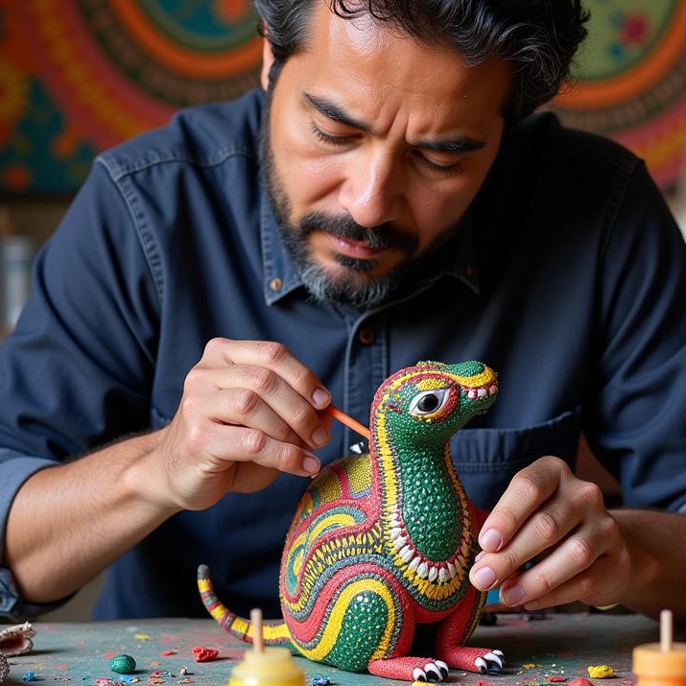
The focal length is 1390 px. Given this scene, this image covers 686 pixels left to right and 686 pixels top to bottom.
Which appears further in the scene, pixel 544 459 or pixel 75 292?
pixel 75 292

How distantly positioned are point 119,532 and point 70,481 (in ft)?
0.23

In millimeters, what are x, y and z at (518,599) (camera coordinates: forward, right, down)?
(1171, 148, 216)

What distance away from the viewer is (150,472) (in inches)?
49.9

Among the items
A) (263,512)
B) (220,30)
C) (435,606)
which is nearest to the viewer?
(435,606)

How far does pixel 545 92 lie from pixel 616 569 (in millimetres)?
485

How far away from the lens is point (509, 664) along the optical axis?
121cm

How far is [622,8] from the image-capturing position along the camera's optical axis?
3.97 meters

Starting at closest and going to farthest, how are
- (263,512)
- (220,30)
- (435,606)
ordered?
(435,606), (263,512), (220,30)

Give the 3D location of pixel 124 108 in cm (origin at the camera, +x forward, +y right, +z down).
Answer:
(402, -63, -68)

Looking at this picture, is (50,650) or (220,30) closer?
(50,650)

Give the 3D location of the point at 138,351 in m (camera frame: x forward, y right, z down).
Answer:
(1.53, -0.23, 0.01)

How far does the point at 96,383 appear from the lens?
1.50m

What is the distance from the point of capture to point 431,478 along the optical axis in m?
1.17

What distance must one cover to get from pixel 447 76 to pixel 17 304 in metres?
2.06

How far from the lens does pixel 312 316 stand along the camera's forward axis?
152 centimetres

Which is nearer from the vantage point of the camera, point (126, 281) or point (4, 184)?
point (126, 281)

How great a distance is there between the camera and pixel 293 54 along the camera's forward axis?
1364 millimetres

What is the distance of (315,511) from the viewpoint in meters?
1.20

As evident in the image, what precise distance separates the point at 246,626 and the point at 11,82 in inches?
121

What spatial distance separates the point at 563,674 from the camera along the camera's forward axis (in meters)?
1.18

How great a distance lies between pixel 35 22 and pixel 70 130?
32 cm

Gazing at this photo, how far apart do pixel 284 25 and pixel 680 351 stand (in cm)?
56
